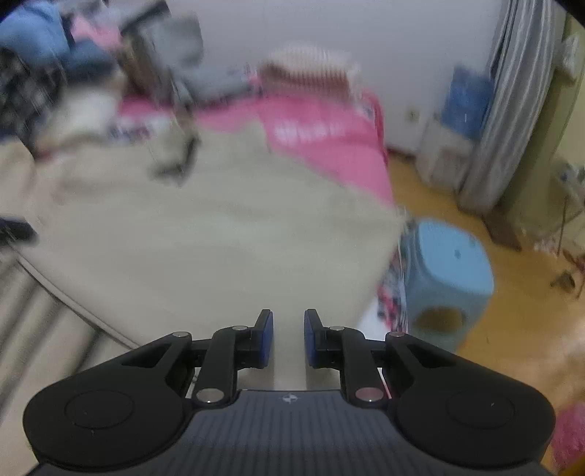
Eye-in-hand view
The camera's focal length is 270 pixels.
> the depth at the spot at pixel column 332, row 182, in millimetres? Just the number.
284
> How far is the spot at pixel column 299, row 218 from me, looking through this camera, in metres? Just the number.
0.241
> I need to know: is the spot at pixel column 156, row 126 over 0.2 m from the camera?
Yes
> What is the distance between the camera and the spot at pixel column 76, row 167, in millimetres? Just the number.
284
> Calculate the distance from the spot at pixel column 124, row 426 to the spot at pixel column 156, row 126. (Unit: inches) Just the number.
19.9
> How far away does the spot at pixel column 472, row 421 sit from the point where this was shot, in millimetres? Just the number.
40
